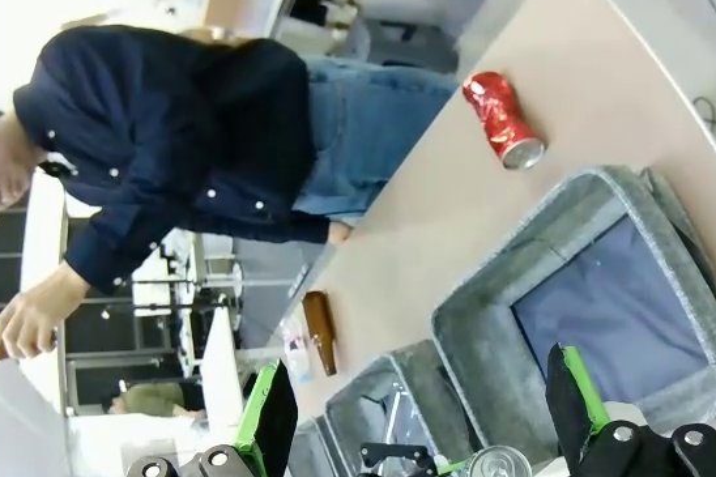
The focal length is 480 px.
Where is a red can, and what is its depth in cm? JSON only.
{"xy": [504, 119], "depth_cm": 51.6}
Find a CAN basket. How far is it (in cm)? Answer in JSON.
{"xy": [572, 213], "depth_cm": 42.4}
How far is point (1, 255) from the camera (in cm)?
408.4
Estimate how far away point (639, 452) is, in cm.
9.4
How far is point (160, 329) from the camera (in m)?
5.165
